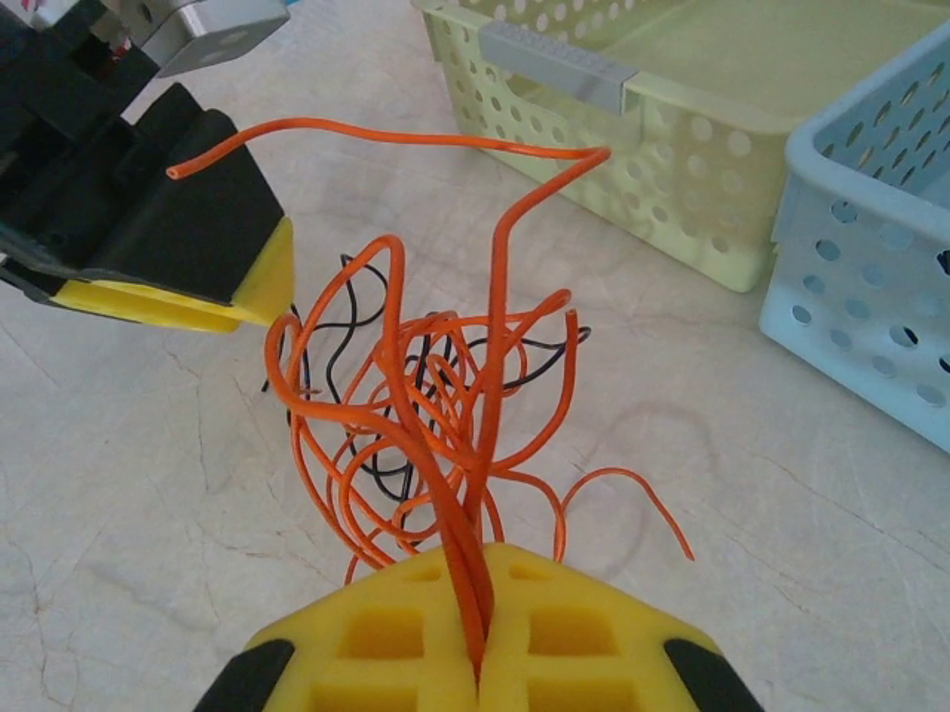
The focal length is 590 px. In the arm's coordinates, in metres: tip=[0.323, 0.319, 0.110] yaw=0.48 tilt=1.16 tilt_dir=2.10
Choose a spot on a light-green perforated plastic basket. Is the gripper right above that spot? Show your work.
Light-green perforated plastic basket: pixel (728, 73)
Where the gripper would land: (519, 693)
Gap right in the image ≈ 0.143 m
Gap up in the image ≈ 0.309 m
Image right, in the arm's axes = (cos(yaw), sin(yaw)) = (cos(0.48), sin(0.48)) = (0.887, 0.462)
Image up, in the arm's axes = (-sin(yaw), cos(yaw)) = (-0.462, 0.887)
Move = gap right × image right + gap up × image up = 0.143 × (0.887, 0.462) + 0.309 × (-0.462, 0.887) = (-0.016, 0.340) m
New position = tip + move = (0.323, 0.319) + (-0.016, 0.340) = (0.307, 0.659) m
Distance to move = √((-0.016)² + 0.340²) = 0.340 m
Lined up (within 0.02 m)? 0.340 ≥ 0.02, so no
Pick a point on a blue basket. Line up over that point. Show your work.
Blue basket: pixel (858, 289)
Where the gripper would land: (519, 693)
Gap right in the image ≈ 0.112 m
Gap up in the image ≈ 0.093 m
Image right, in the arm's axes = (cos(yaw), sin(yaw)) = (cos(0.48), sin(0.48)) = (0.887, 0.462)
Image up, in the arm's axes = (-sin(yaw), cos(yaw)) = (-0.462, 0.887)
Move = gap right × image right + gap up × image up = 0.112 × (0.887, 0.462) + 0.093 × (-0.462, 0.887) = (0.056, 0.134) m
New position = tip + move = (0.323, 0.319) + (0.056, 0.134) = (0.379, 0.453) m
Distance to move = √(0.056² + 0.134²) = 0.145 m
Lined up before moving (within 0.02 m)? 0.145 ≥ 0.02, so no
